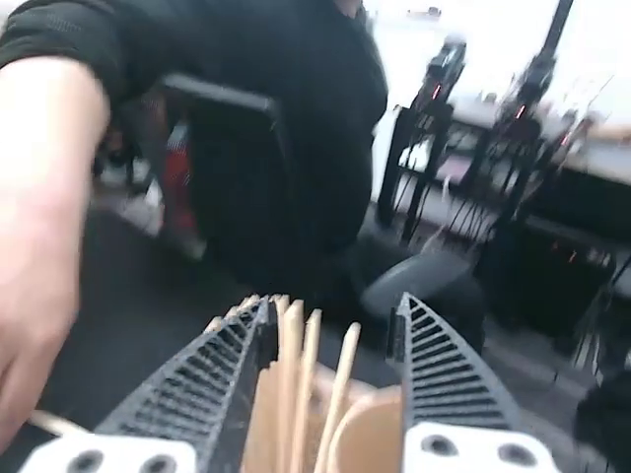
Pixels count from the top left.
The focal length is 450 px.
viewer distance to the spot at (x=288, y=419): 27.0 centimeters
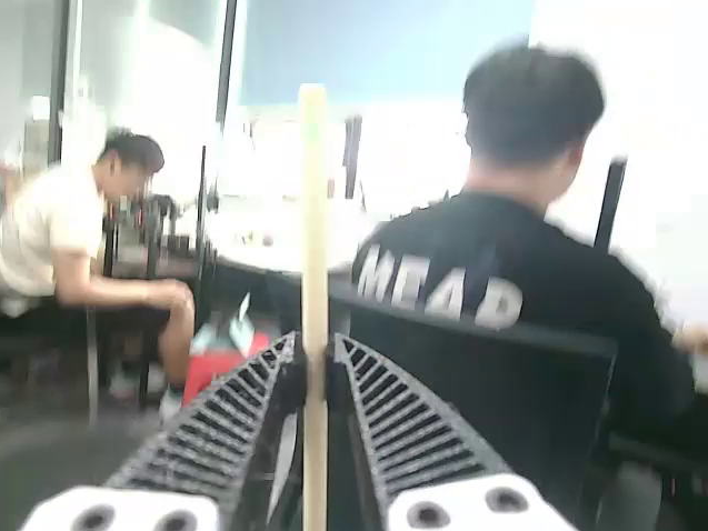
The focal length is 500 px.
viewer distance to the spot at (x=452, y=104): 210.3 centimeters
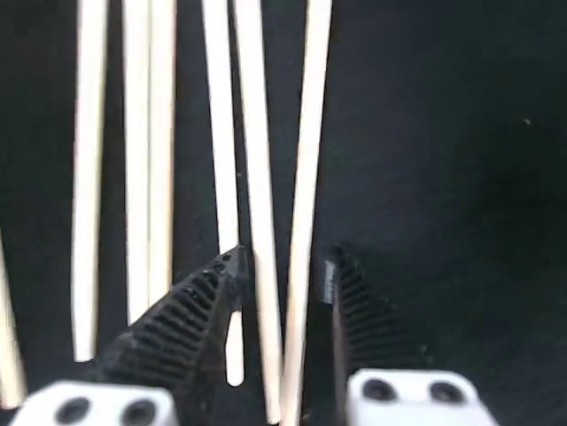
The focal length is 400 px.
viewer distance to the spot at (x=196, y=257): 13.0 centimeters
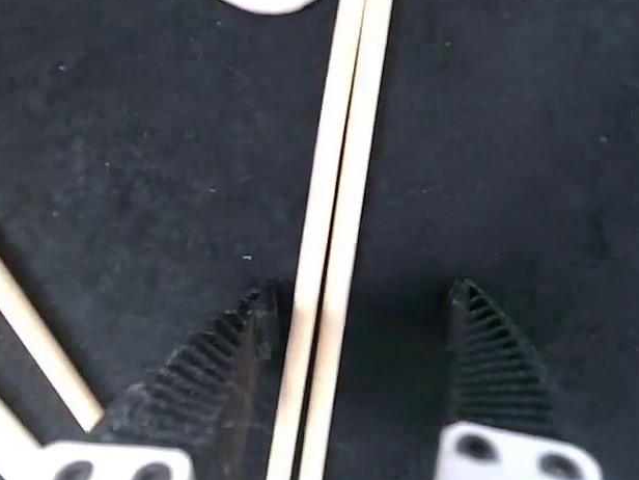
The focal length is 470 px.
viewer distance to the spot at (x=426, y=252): 12.4 centimeters
